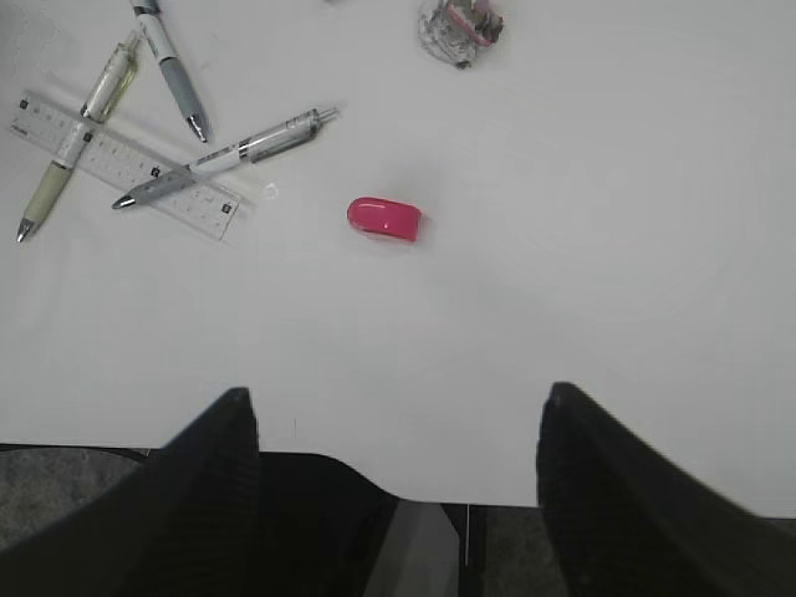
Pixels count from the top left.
Say whether the small scrap @ 457,27 is left of the gripper. Return a boolean.
false
What forward distance along the gripper's axis separates the fingertips from the small scrap @ 457,27? [metres] Leave out the unit.
0.255
